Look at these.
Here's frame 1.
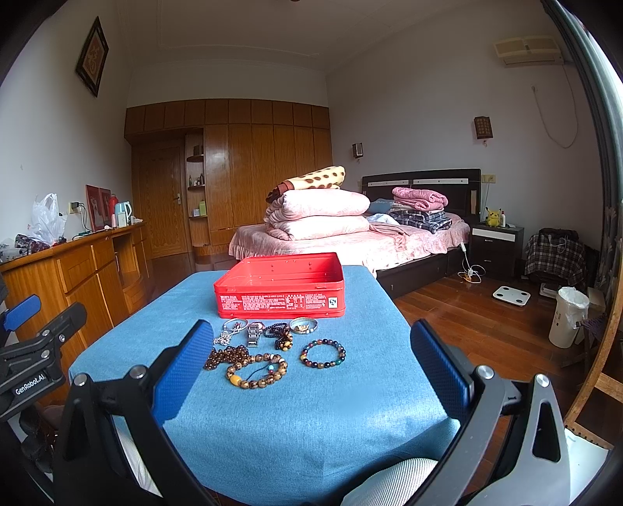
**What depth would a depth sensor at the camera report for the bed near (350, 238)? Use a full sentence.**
Seen from the camera, the bed near (350, 238) lies at a depth of 1.54m.

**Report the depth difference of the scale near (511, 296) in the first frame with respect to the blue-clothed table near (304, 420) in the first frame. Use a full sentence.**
The depth offset of the scale near (511, 296) in the first frame relative to the blue-clothed table near (304, 420) in the first frame is 1.11m.

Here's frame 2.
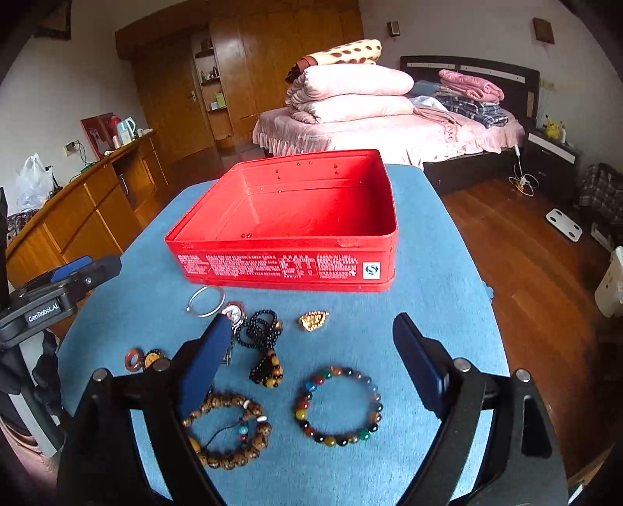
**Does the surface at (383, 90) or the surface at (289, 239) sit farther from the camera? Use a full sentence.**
Ranking the surface at (383, 90) and the surface at (289, 239) by depth, the farther comes out as the surface at (383, 90).

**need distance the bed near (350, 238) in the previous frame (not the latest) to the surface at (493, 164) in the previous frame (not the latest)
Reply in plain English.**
Straight-line distance, the bed near (350, 238) in the previous frame (not the latest) to the surface at (493, 164) in the previous frame (not the latest): 1.82m.

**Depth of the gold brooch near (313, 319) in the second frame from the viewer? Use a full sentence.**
The z-distance from the camera to the gold brooch near (313, 319) in the second frame is 0.21m.

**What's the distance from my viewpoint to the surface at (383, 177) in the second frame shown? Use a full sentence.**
The surface at (383, 177) in the second frame shown sits 0.29m from the camera.

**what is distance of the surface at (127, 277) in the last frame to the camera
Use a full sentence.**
The z-distance from the camera to the surface at (127, 277) in the last frame is 0.31m.

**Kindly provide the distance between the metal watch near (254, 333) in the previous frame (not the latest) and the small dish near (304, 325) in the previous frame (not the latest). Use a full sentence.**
The real-world distance between the metal watch near (254, 333) in the previous frame (not the latest) and the small dish near (304, 325) in the previous frame (not the latest) is approximately 0.09m.

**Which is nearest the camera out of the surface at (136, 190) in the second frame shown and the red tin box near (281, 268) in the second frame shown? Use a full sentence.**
Of the surface at (136, 190) in the second frame shown and the red tin box near (281, 268) in the second frame shown, the one in front from the camera's view is the red tin box near (281, 268) in the second frame shown.

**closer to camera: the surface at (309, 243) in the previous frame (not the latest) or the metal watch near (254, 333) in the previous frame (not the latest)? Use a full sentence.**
From the camera's viewpoint, the closer of the surface at (309, 243) in the previous frame (not the latest) and the metal watch near (254, 333) in the previous frame (not the latest) is the metal watch near (254, 333) in the previous frame (not the latest).

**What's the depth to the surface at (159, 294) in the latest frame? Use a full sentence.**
The range from the camera to the surface at (159, 294) in the latest frame is 0.27m.

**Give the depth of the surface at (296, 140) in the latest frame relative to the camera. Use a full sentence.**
The distance between the camera and the surface at (296, 140) in the latest frame comes out to 1.18m.

